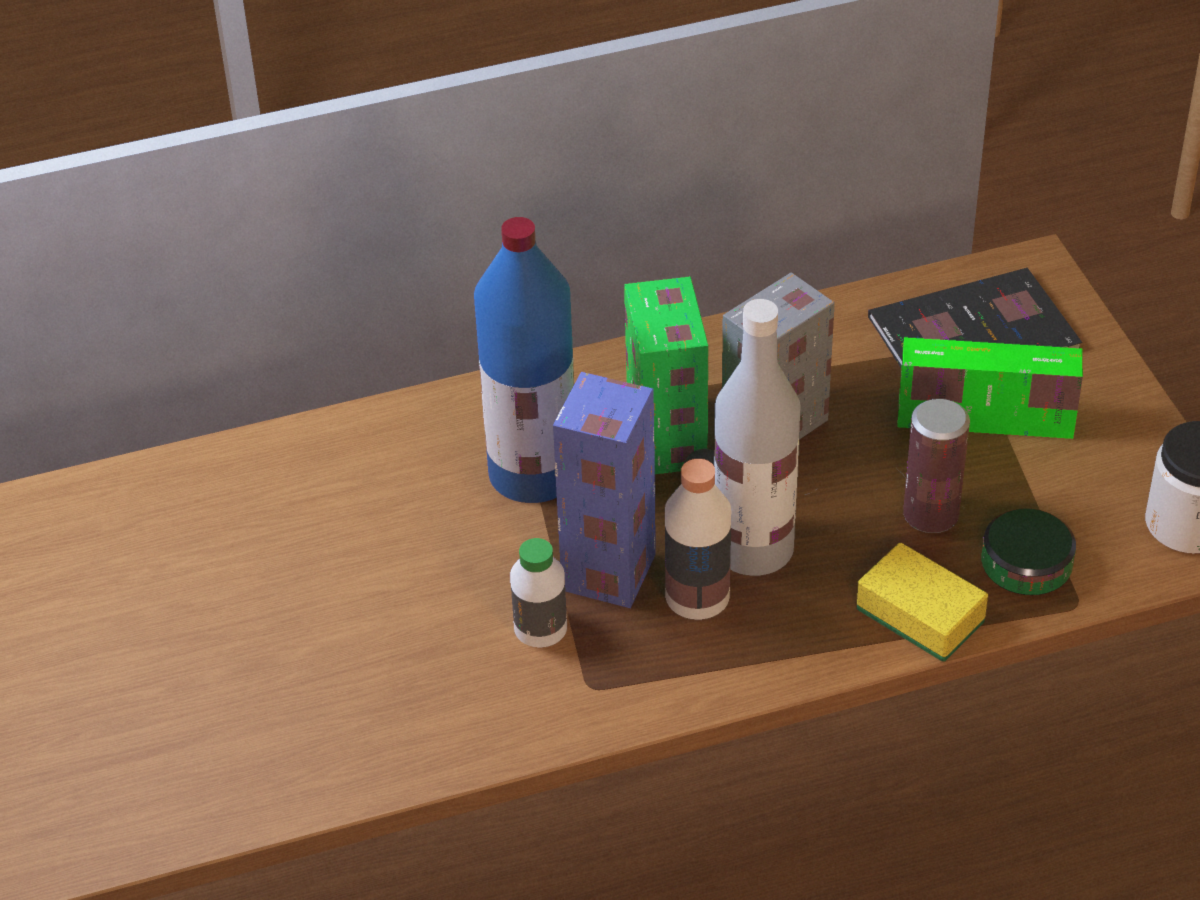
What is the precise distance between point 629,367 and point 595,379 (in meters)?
0.220

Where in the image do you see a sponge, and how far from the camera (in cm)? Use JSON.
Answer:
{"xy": [921, 601], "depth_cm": 225.9}

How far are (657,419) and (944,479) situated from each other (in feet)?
0.914

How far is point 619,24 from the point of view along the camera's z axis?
168.08 inches

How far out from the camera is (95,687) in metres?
2.264

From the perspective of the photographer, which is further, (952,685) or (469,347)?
(952,685)

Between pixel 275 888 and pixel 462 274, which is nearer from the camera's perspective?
pixel 462 274

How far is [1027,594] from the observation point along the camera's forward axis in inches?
90.85

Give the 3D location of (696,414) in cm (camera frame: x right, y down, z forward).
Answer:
(9.2, -3.4, 238.3)

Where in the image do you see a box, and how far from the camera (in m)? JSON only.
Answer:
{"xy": [605, 488], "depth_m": 2.208}

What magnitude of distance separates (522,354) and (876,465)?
39.2 cm

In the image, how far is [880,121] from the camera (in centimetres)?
276.8

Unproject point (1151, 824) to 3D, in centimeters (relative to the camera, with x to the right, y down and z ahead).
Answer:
(68.1, 46.2, 307.8)

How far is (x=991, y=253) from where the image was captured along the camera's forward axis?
8.699ft

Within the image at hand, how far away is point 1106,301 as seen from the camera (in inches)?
147.58

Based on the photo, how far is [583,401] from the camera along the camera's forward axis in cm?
219.4

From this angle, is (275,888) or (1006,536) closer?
(1006,536)

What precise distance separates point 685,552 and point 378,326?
0.641 metres

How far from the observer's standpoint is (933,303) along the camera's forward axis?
258.1 cm
